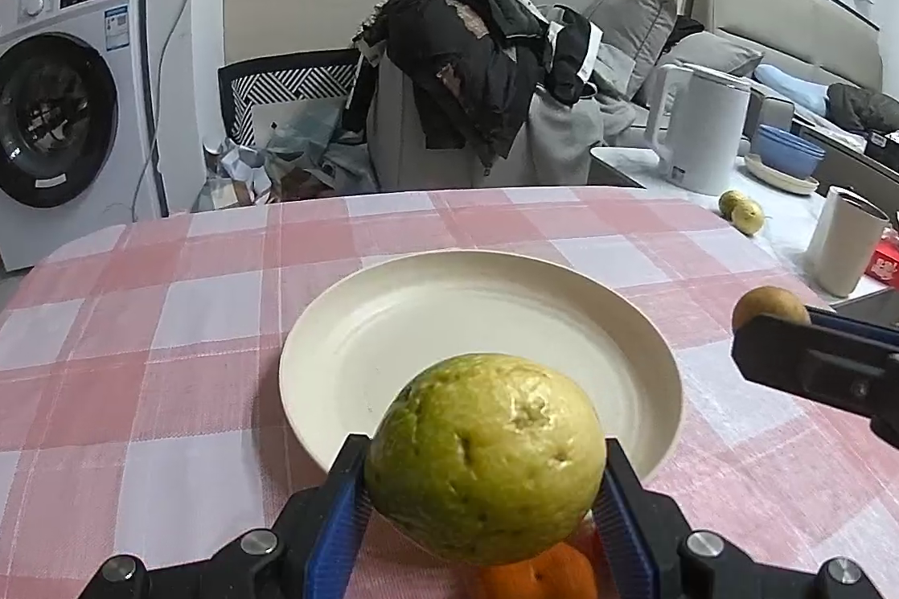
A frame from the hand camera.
The yellow-green fruit at <488, 454> and the washing machine differ in depth, and the closer of them is the yellow-green fruit.
The true width of the yellow-green fruit at <488, 454> is 4.9 cm.
In this image, the depth of the plate at <399, 317> is roughly 29.2 cm.
